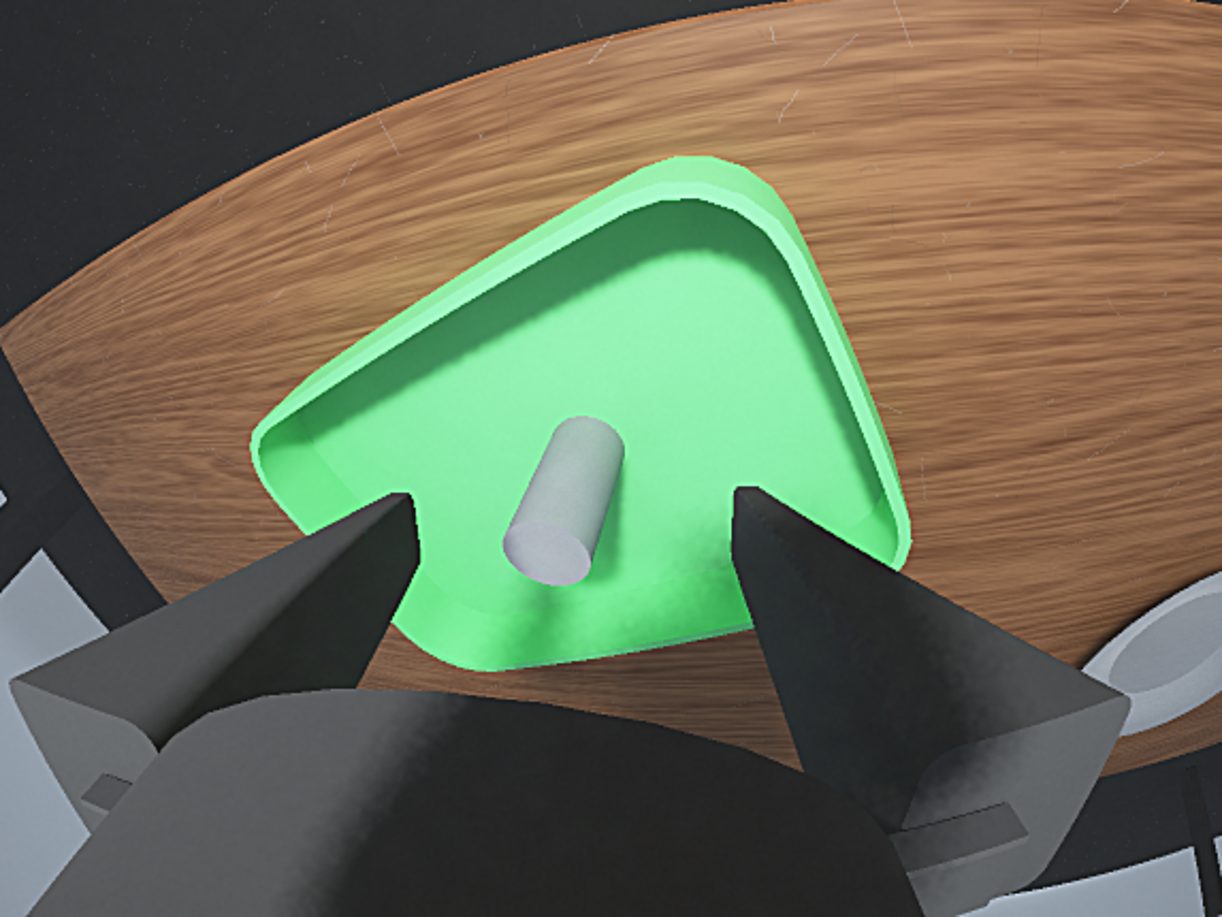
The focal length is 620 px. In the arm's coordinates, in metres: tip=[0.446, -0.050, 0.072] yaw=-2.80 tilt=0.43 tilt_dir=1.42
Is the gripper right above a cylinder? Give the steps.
Cylinder: pixel (566, 502)
Where the gripper would land: (648, 315)
Offset right in the image ≈ -0.021 m
Offset up in the image ≈ -0.050 m
Image right, in the arm's axes = (cos(yaw), sin(yaw)) = (cos(-2.80), sin(-2.80)) = (-0.942, -0.335)
Image up, in the arm's axes = (-sin(yaw), cos(yaw)) = (0.335, -0.942)
Move = offset right · image right + offset up · image up = -0.021 · (-0.942, -0.335) + (-0.050) · (0.335, -0.942) = (0.003, 0.054) m
Target = tip + move = (0.446, -0.050) + (0.003, 0.054) = (0.449, 0.004) m
Length of the move = √(0.003² + 0.054²) = 0.054 m
Lined up (within 0.02 m)? 0.054 ≥ 0.02, so no
